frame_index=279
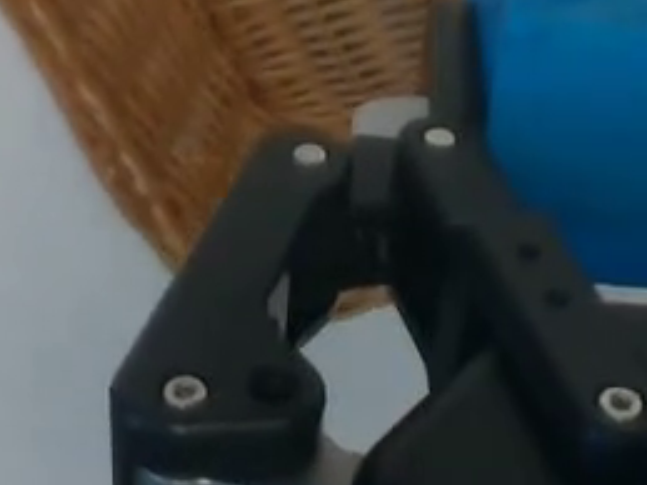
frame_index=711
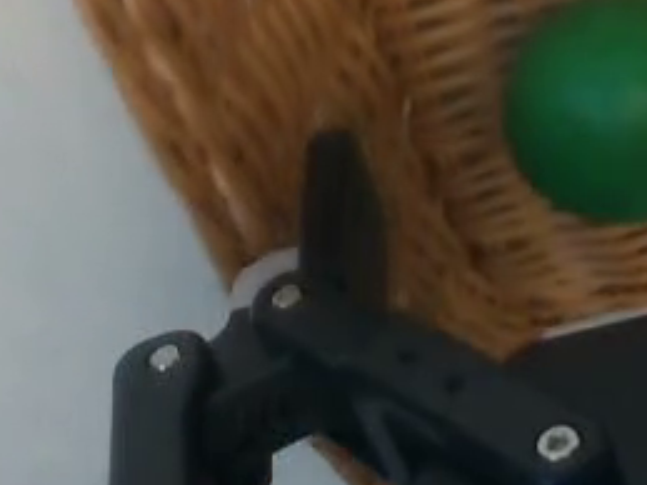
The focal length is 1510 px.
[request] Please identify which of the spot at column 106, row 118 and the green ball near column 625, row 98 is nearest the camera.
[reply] the green ball near column 625, row 98
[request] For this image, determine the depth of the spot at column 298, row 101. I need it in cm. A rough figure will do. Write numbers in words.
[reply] twenty-eight centimetres
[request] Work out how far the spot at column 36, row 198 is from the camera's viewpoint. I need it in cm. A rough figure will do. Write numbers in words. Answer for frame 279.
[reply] fifty-two centimetres
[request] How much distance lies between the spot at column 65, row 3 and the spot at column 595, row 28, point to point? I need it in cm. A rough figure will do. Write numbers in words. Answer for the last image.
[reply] twelve centimetres
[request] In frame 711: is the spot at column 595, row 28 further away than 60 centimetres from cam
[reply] no
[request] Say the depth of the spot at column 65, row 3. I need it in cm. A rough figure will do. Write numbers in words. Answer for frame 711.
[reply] thirty-two centimetres
